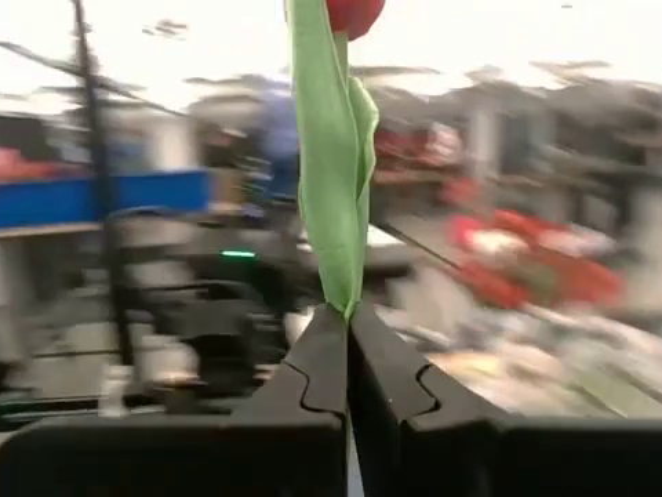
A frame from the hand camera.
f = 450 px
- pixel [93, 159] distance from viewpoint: 0.6 metres
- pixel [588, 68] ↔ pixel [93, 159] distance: 4.1 metres
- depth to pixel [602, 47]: 3.7 metres
